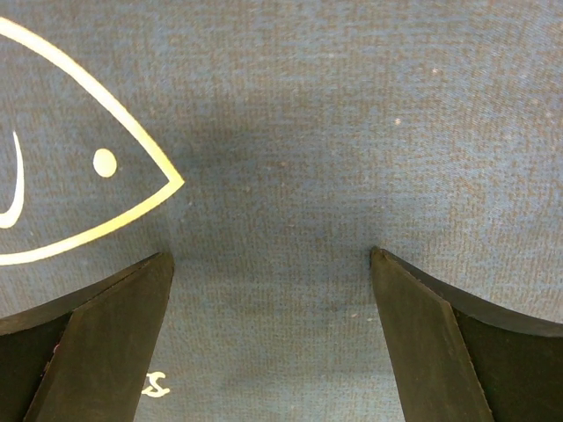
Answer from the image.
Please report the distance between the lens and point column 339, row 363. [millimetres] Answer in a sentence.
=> Point column 339, row 363 has a depth from the camera of 170 mm.
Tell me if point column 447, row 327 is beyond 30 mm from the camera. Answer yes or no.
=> Yes.
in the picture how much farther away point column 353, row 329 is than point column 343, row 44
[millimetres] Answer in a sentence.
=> The depth offset of point column 353, row 329 relative to point column 343, row 44 is 41 mm.
